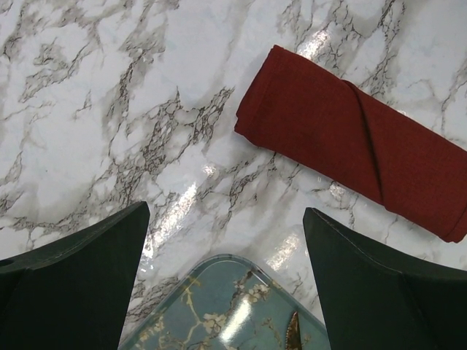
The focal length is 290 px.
How long is a straight line from the fingertips to the cloth at (299, 112), in millimeters?
157
